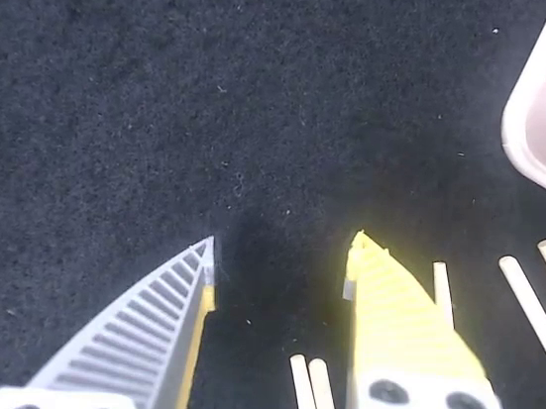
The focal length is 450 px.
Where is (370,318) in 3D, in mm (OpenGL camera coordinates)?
(21, -24, -97)

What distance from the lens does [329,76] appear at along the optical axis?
0.15 metres

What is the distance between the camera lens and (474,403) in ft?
0.25

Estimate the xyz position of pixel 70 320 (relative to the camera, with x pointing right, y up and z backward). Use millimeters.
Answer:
(-59, -34, -132)

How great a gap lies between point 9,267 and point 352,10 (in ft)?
0.43

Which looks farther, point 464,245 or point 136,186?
point 464,245

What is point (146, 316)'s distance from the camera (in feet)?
0.32

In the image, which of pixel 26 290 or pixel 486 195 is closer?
pixel 26 290

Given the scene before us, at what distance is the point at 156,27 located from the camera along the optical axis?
134 mm

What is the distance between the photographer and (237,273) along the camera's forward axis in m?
0.14

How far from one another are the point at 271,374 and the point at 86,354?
0.07 meters

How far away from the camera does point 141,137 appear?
134mm

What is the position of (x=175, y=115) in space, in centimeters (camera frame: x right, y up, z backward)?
(-3.0, 2.7, -13.6)

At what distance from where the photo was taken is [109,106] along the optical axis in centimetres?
13.2

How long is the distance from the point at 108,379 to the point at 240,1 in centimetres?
11.3

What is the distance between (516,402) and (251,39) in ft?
0.50

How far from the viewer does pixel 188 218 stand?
138mm

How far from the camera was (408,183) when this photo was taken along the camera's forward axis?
0.15 m

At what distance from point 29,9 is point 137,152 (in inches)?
1.98

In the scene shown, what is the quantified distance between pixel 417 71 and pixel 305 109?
0.136 feet

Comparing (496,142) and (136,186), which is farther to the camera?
(496,142)
